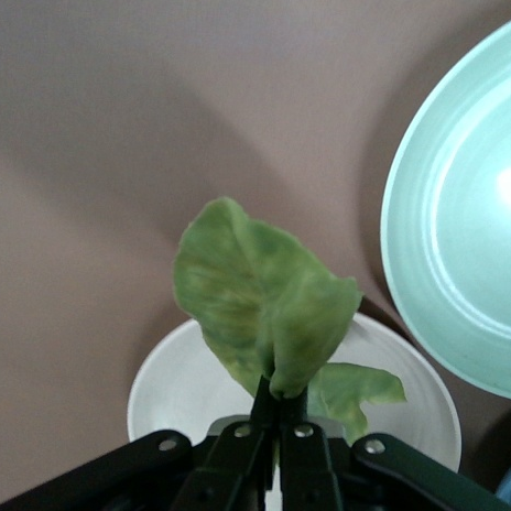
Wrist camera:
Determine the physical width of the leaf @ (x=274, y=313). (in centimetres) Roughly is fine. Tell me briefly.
The estimated width of the leaf @ (x=274, y=313) is 6 centimetres.
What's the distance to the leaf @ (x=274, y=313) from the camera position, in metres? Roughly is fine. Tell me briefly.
The leaf @ (x=274, y=313) appears at a camera distance of 0.14 metres.
